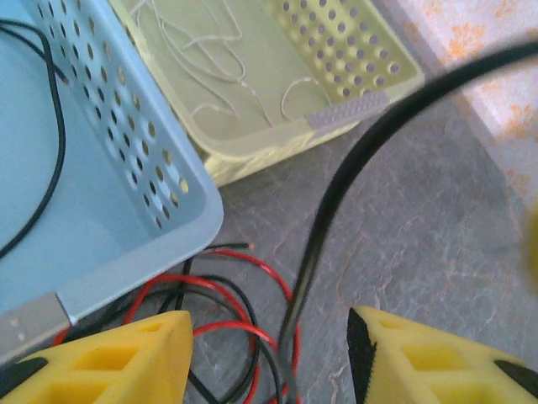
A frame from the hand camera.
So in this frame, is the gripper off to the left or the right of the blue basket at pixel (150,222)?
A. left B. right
B
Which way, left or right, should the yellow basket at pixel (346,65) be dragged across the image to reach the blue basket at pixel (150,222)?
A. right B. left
B
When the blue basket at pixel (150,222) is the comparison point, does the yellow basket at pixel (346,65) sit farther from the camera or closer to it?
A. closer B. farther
B
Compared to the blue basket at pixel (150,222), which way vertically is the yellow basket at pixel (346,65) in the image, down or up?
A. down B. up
B
